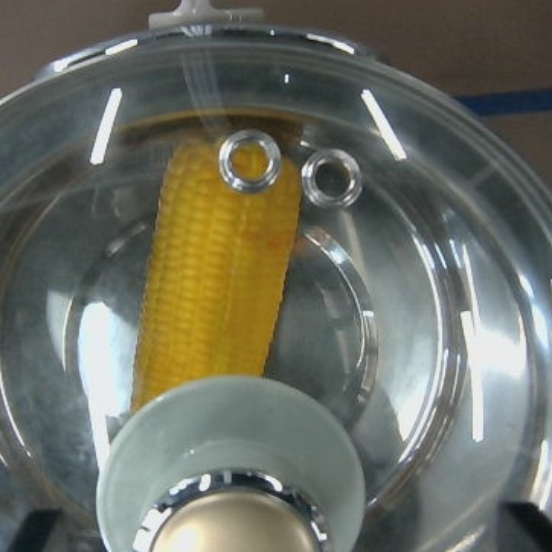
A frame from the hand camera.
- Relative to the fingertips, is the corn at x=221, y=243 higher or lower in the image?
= higher
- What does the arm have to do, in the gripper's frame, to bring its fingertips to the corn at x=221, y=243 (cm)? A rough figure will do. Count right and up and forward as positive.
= -1, 6, 8
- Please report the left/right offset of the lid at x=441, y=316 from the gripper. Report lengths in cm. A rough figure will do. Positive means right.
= 7
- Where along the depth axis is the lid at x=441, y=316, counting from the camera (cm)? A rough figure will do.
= 28
